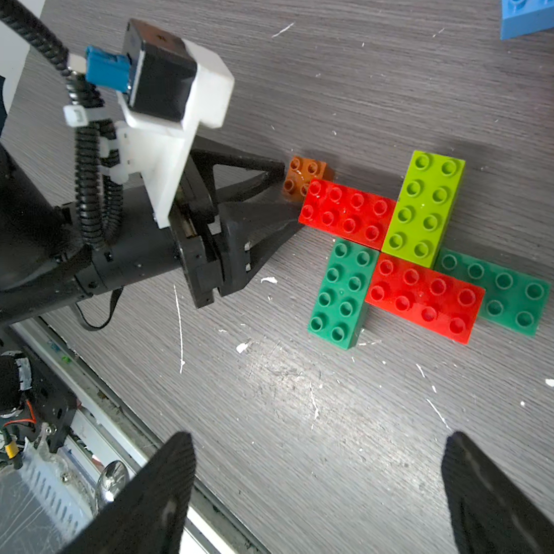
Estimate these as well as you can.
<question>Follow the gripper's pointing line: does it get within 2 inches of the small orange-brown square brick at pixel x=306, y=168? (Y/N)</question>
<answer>Y</answer>
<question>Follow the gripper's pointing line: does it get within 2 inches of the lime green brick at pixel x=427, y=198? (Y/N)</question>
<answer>N</answer>
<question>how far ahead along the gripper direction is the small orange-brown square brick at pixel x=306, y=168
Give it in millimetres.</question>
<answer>Approx. 206 millimetres.</answer>
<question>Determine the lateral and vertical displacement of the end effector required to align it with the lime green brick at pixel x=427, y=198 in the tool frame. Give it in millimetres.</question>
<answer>Right by 61 millimetres and up by 24 millimetres.</answer>
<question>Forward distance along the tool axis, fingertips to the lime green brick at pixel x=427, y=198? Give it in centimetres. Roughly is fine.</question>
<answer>14 centimetres.</answer>
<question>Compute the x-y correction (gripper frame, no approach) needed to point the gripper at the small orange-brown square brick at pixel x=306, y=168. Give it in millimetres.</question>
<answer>Left by 16 millimetres and up by 24 millimetres.</answer>
